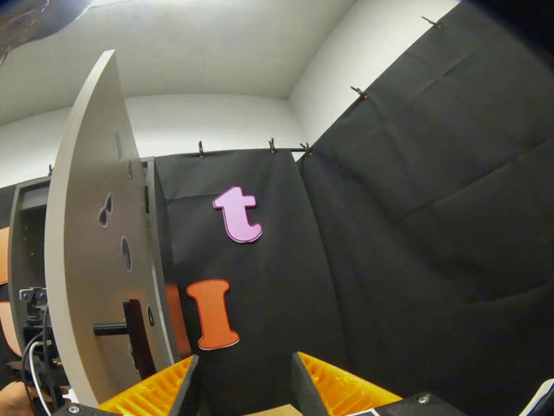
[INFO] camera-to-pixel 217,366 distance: 70.5 centimeters
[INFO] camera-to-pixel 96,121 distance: 18.9 centimeters
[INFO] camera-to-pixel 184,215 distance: 96.8 centimeters
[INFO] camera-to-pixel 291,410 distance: 63.5 centimeters
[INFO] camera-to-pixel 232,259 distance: 94.2 centimeters
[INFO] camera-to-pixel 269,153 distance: 136.2 centimeters
